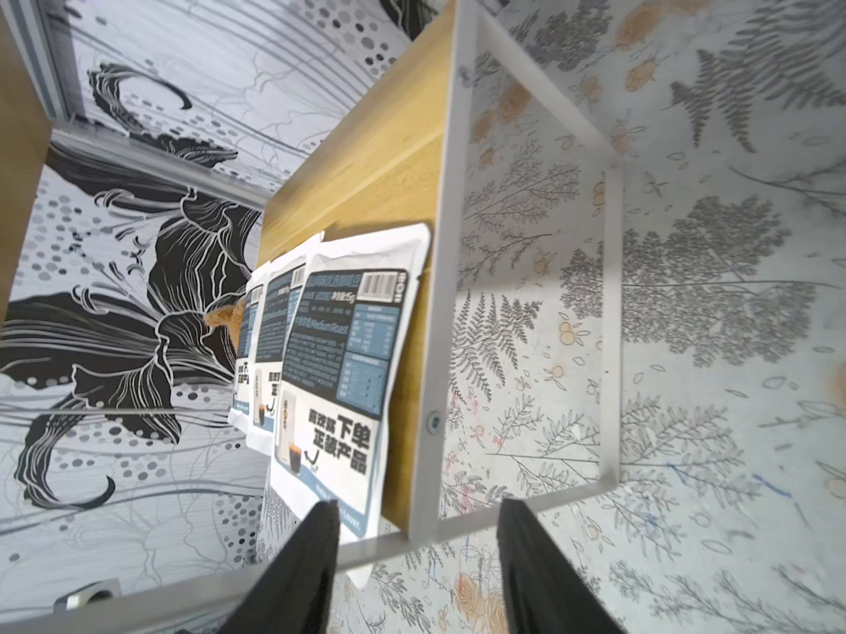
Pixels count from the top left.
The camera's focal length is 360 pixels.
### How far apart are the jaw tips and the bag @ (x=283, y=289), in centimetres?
17.7

